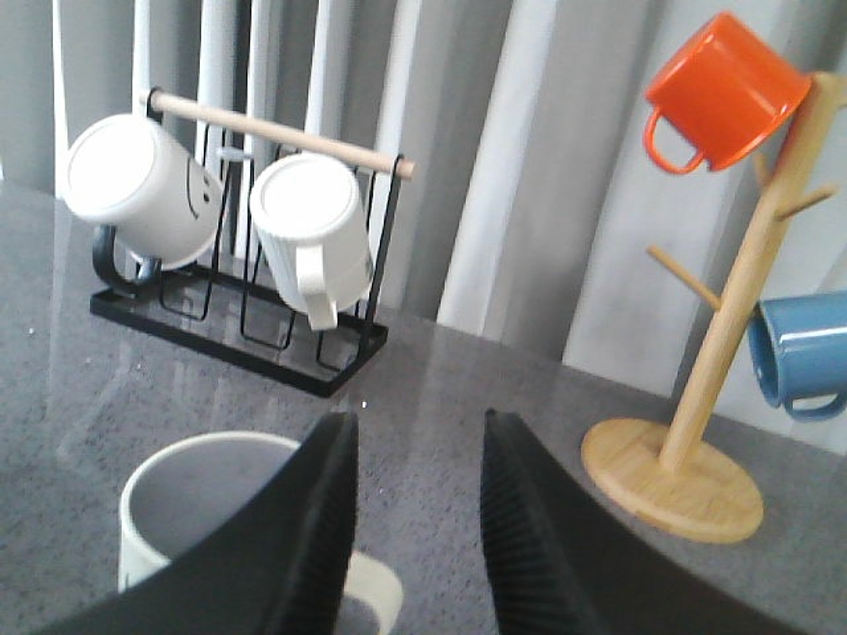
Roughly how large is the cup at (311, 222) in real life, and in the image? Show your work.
True size ≈ 12.1 cm
Edges: (289, 156), (341, 310)
Size in the image = √((341 - 289)² + (310 - 156)²) = 163 px
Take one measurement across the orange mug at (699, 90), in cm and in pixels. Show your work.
True size ≈ 7.6 cm
Edges: (668, 61), (759, 144)
Size in the image = √((759 - 668)² + (144 - 61)²) = 123 px
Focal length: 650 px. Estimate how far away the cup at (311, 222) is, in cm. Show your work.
Depth = focal length · true size / size in the image = 650 · 12.1 / 163 = 48.3 cm
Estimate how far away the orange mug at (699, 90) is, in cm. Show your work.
Depth = focal length · true size / size in the image = 650 · 7.6 / 123 = 40.2 cm
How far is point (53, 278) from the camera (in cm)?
58.2
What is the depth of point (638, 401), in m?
0.599
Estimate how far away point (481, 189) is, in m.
0.644
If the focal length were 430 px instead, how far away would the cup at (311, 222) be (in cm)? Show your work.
Depth = focal length · true size / size in the image = 430 · 12.1 / 163 = 31.9 cm
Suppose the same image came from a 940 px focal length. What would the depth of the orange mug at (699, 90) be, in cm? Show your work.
Depth = focal length · true size / size in the image = 940 · 7.6 / 123 = 58.1 cm
